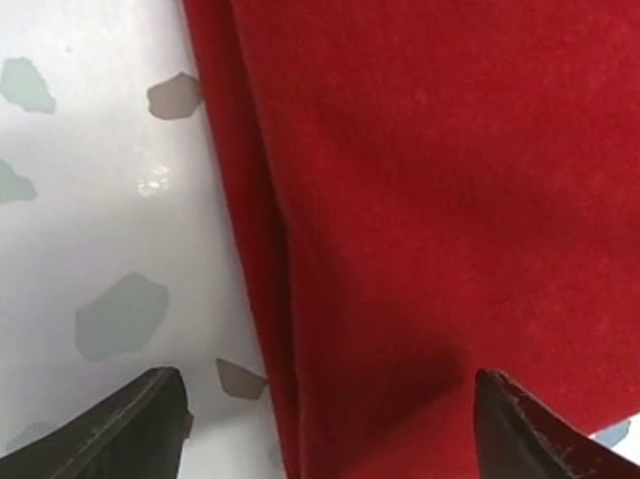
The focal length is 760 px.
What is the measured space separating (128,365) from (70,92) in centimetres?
5.3

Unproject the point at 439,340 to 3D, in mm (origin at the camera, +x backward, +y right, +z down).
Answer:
(-157, 25, 21)

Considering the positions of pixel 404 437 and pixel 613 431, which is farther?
pixel 613 431

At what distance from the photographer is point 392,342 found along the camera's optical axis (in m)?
0.154

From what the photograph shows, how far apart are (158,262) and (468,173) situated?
0.203ft

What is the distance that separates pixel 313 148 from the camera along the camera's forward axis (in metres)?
0.135

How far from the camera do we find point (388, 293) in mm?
149

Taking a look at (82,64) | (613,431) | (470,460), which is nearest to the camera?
(82,64)

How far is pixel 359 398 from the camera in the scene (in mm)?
156

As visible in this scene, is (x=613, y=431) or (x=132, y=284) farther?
(x=613, y=431)

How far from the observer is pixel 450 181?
5.77 inches

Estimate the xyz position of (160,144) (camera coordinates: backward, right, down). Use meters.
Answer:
(-0.137, -0.028, -0.017)

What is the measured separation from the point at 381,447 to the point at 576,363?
52 millimetres

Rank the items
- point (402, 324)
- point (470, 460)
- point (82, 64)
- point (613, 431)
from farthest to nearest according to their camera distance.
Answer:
point (613, 431)
point (470, 460)
point (402, 324)
point (82, 64)

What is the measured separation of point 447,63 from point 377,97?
0.015m

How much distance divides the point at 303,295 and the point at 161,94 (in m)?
0.045

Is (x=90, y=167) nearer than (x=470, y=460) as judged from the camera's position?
Yes

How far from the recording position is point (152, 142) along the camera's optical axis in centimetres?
13.6

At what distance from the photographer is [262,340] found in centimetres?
15.5

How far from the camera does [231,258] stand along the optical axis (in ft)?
0.489

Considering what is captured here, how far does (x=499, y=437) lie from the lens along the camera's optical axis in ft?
0.393

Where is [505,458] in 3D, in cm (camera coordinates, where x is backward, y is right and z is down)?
(-11.4, 2.9, 3.4)
